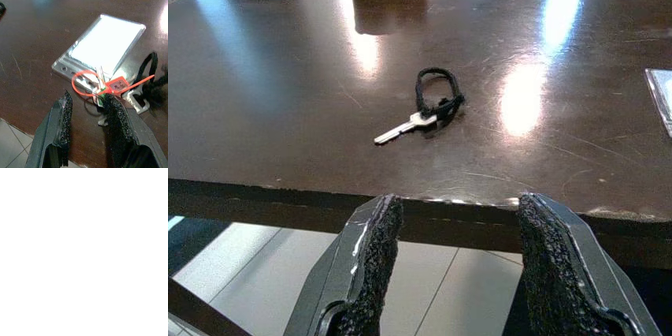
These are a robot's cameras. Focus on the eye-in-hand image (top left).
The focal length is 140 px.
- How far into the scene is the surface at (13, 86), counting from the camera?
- 14.6 cm.
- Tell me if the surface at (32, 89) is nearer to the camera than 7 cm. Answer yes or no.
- no
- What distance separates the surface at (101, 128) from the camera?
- 11.5 cm or so.
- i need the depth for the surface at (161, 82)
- 12.2 cm, roughly.
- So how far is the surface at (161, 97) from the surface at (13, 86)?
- Around 13.9 cm.
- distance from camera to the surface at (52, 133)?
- Looks like 7.1 cm.
